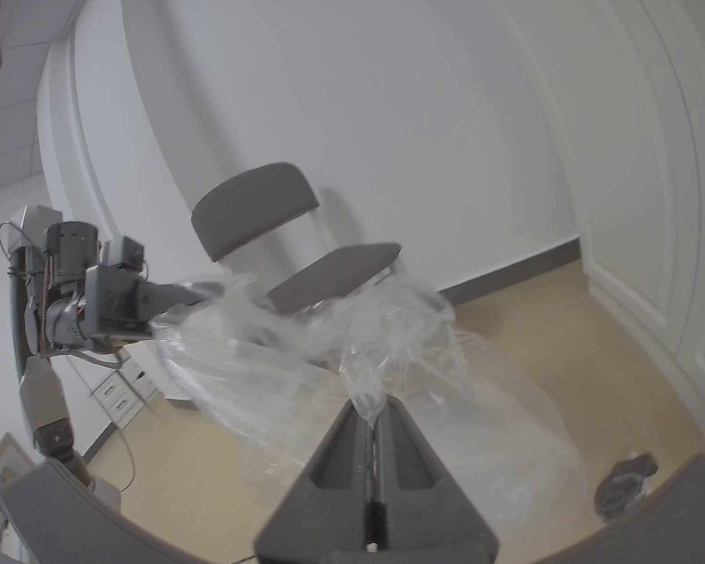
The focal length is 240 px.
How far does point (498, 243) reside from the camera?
75.5 centimetres

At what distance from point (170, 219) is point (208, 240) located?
23.7cm

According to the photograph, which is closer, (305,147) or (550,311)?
(550,311)

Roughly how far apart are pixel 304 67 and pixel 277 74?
0.11m

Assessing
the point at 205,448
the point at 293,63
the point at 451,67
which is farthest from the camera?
the point at 205,448

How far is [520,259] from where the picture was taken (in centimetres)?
75.6

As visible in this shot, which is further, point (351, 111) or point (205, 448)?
point (205, 448)

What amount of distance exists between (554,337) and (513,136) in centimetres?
63.6

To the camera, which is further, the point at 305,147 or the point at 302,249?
the point at 302,249

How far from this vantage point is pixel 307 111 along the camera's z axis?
699mm

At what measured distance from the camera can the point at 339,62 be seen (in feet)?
1.95

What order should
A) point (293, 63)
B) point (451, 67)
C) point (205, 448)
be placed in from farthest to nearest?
point (205, 448) → point (293, 63) → point (451, 67)

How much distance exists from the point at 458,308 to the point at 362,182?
60.7 cm

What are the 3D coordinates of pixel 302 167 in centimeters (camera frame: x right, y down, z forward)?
(-18.6, -41.7, 79.8)

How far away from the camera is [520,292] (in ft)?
2.47

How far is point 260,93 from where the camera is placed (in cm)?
69.1

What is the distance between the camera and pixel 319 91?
0.66 meters

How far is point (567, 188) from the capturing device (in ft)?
1.93

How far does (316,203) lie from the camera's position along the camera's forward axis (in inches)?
29.68

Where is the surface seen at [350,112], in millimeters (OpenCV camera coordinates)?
(-14, -562, 672)

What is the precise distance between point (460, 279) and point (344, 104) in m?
0.76

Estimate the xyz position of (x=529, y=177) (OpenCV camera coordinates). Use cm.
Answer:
(59.3, -35.3, 61.9)

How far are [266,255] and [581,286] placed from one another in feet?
3.93
